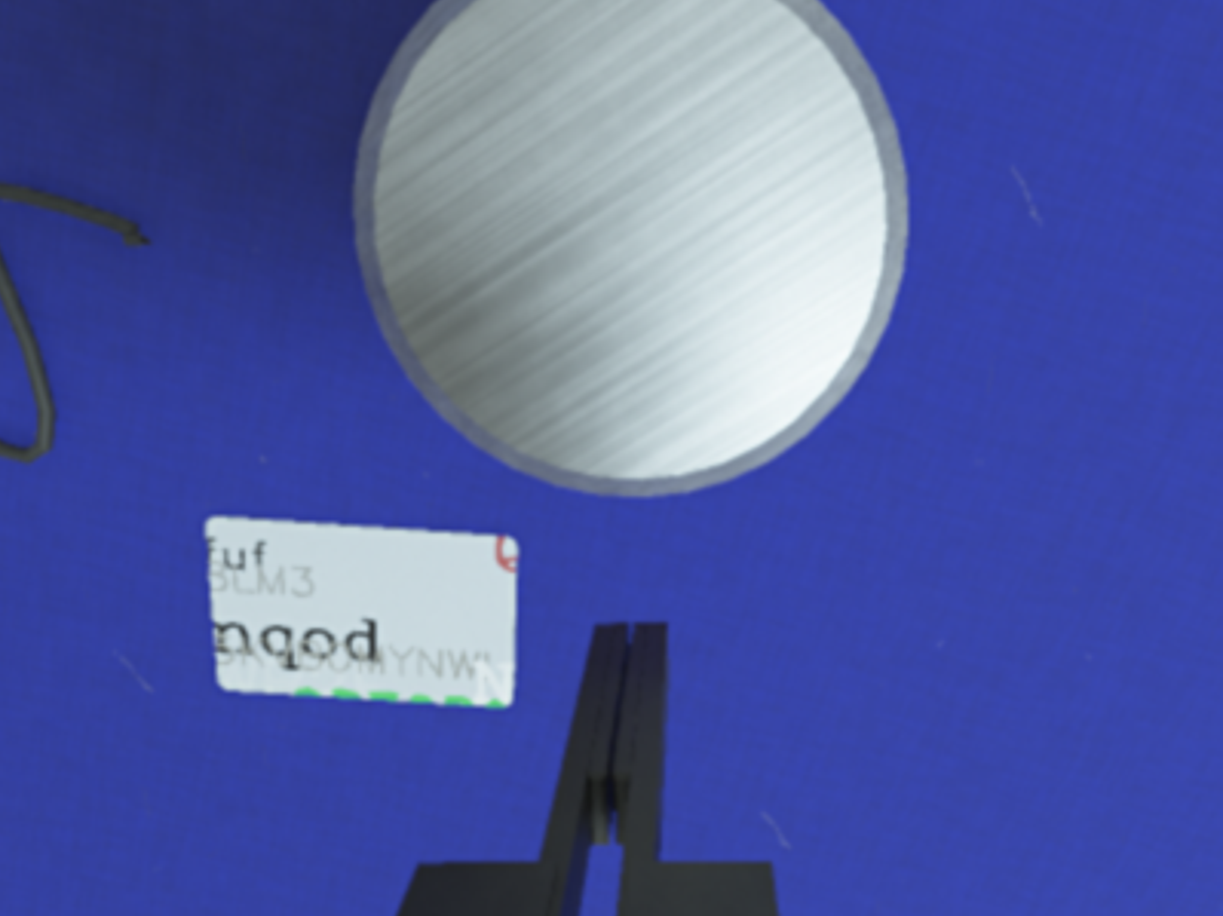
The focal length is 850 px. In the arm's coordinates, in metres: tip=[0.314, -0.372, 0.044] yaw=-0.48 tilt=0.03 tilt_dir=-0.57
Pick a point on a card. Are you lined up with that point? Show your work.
Card: at (363, 611)
Spot straight below the gripper: (647, 453)
Offset right in the picture ≈ -0.084 m
Offset up in the picture ≈ -0.045 m
Picture right, in the arm's axes = (cos(yaw), sin(yaw)) = (cos(-0.48), sin(-0.48)) = (0.887, -0.462)
Picture up, in the arm's axes = (-sin(yaw), cos(yaw)) = (0.462, 0.887)
Move = offset right · picture right + offset up · picture up = -0.084 · (0.887, -0.462) + (-0.045) · (0.462, 0.887) = (-0.095, -0.001) m
New position = tip + move = (0.314, -0.372) + (-0.095, -0.001) = (0.219, -0.373) m
Length of the move = √((-0.095)² + (-0.001)²) = 0.095 m
Lined up (within 0.02 m)? 0.095 ≥ 0.02, so no
